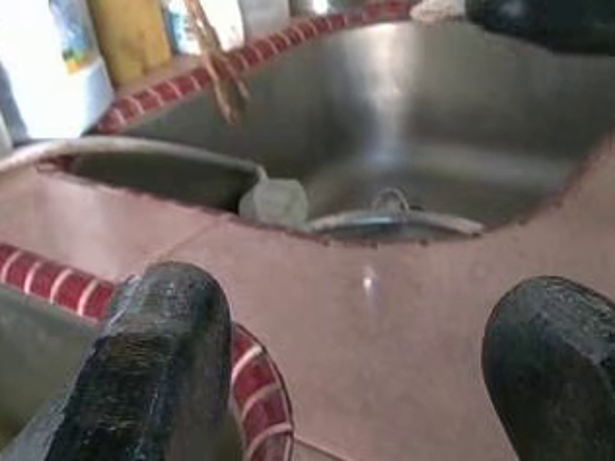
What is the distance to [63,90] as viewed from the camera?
493 mm

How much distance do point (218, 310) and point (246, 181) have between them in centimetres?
54.5

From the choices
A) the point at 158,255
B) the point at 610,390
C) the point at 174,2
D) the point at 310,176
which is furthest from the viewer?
the point at 310,176

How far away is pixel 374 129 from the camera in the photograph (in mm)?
748

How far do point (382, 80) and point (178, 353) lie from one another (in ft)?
2.222

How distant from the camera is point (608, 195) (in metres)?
0.338

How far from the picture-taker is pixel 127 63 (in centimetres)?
60.2

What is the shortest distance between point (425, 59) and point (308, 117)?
119 millimetres

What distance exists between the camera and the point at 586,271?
0.288 meters

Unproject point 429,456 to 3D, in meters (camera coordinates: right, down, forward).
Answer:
(0.034, 0.063, 0.220)

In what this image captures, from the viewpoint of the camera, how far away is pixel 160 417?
2.64 inches

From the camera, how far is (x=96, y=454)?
6.3 cm

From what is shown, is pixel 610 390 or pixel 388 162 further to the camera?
pixel 388 162

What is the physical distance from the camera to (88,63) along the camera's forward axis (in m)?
0.514

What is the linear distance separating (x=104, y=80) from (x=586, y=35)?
0.375 metres

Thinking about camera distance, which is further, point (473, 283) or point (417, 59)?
point (417, 59)

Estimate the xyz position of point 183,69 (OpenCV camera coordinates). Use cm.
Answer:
(-9.7, -12.6, 61.7)

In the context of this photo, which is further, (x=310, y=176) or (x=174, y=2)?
(x=310, y=176)

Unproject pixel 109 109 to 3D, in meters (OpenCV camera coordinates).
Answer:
(-0.138, -0.085, 0.551)

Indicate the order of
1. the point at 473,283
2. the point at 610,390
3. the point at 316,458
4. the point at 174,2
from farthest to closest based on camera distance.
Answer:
the point at 174,2 → the point at 473,283 → the point at 316,458 → the point at 610,390

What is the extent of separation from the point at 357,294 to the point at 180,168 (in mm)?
310

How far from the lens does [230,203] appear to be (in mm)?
628

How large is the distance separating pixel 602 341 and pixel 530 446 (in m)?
0.021
